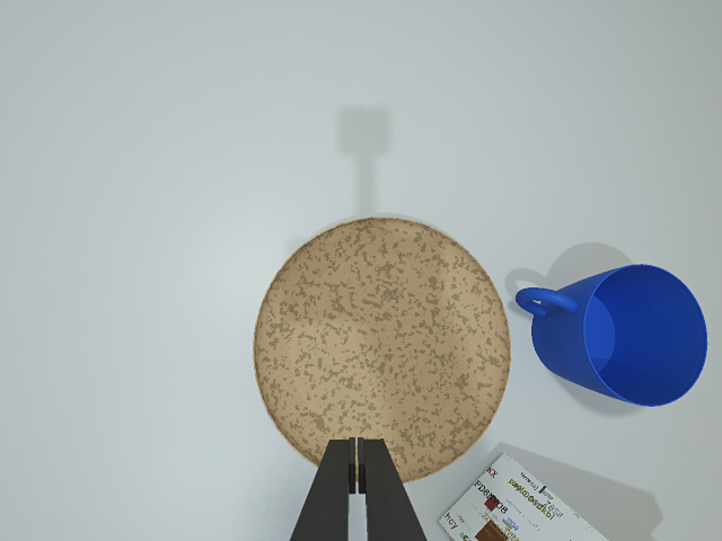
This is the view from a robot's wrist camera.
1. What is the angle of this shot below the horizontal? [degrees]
About 77 degrees.
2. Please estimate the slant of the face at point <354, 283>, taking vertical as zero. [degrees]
About 90 degrees.
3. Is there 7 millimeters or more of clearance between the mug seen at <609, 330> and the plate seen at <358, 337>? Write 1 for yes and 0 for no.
1
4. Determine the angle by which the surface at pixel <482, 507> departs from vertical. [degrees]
About 36 degrees.
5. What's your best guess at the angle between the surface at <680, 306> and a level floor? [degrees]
About 86 degrees.
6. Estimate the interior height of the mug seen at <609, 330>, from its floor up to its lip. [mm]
About 80 millimeters.
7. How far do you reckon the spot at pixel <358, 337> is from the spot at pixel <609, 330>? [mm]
About 226 millimeters.
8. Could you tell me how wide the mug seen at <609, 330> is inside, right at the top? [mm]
About 98 millimeters.
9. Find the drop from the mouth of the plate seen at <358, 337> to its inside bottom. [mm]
About 22 millimeters.
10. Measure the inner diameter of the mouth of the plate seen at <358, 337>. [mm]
About 199 millimeters.
